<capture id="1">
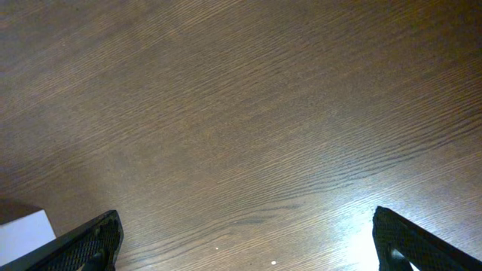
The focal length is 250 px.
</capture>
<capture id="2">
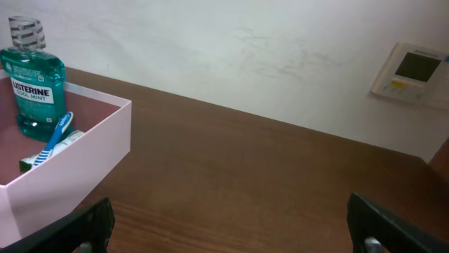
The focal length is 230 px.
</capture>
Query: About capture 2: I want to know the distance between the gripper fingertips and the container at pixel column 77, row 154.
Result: About 21.9 centimeters.
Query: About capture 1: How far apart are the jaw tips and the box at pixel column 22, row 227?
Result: About 36.3 centimeters.
